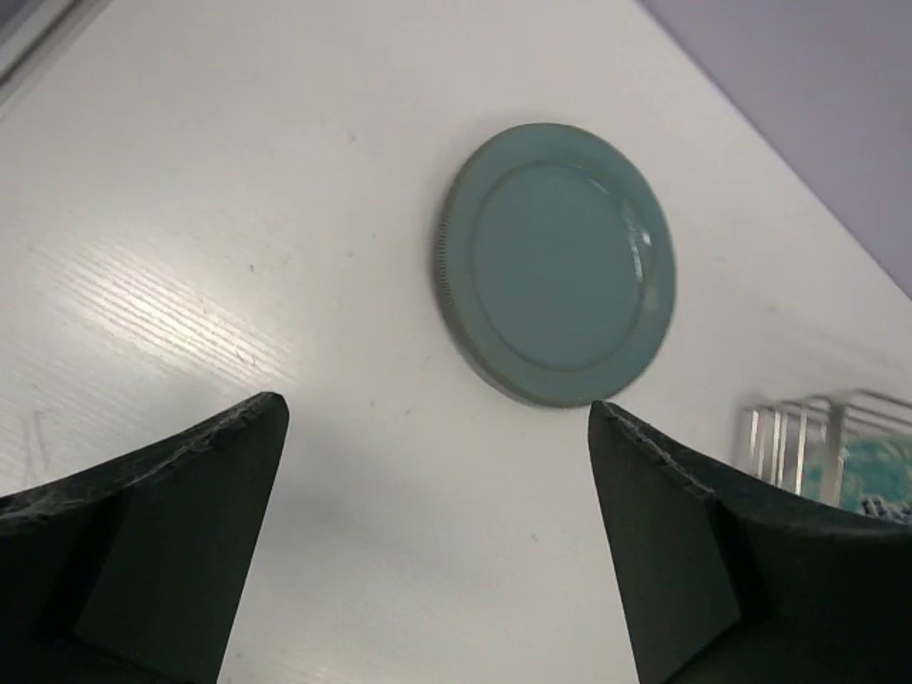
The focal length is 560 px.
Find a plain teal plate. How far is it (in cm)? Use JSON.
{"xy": [556, 260], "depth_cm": 42.8}
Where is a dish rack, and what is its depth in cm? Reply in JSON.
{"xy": [815, 423], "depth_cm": 56.9}
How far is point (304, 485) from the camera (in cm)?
35.8
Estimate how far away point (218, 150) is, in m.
0.346
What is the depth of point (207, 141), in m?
0.344
